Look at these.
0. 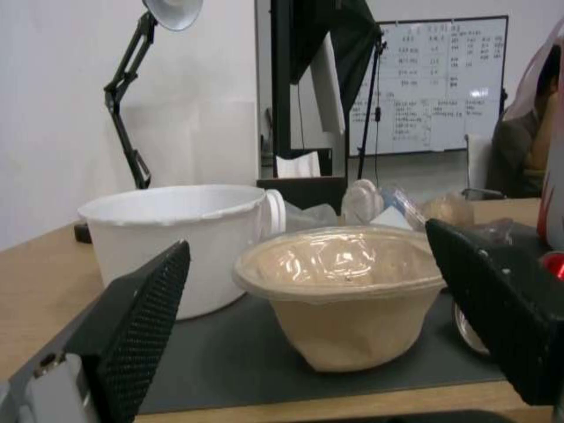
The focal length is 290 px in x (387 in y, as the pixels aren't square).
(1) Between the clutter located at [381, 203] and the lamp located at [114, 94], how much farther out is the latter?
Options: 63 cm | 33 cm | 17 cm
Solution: 17 cm
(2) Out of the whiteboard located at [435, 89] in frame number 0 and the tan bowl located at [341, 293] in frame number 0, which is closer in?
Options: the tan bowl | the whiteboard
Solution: the tan bowl
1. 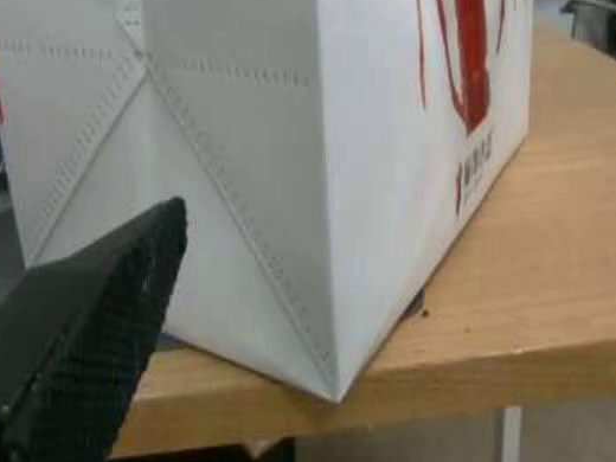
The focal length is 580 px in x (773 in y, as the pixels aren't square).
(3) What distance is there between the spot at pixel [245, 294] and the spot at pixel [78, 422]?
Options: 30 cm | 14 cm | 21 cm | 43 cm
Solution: 14 cm
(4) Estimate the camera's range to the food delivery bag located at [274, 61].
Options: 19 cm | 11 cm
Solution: 19 cm
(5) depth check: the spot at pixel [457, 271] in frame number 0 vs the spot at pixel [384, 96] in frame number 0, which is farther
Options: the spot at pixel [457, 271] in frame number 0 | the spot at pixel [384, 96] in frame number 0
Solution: the spot at pixel [384, 96] in frame number 0
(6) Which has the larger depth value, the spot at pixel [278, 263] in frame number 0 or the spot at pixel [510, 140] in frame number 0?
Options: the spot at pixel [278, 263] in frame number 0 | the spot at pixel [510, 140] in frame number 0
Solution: the spot at pixel [510, 140] in frame number 0
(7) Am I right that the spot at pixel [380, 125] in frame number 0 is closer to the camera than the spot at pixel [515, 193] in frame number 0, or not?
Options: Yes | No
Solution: No
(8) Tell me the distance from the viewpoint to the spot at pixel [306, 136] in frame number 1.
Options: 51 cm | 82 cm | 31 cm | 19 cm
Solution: 19 cm
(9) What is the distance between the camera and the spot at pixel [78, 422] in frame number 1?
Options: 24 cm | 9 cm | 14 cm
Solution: 9 cm
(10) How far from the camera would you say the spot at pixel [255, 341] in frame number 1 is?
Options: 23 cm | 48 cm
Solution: 23 cm
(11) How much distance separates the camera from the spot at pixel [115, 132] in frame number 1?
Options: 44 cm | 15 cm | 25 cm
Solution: 25 cm
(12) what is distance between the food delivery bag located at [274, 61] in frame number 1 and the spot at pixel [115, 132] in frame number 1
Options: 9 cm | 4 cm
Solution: 9 cm
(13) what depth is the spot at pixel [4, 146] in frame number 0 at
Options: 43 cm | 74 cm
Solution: 74 cm
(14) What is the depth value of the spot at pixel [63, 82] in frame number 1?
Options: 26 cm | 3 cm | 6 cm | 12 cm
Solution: 26 cm
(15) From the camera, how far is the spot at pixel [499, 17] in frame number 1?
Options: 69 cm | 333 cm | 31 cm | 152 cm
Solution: 31 cm
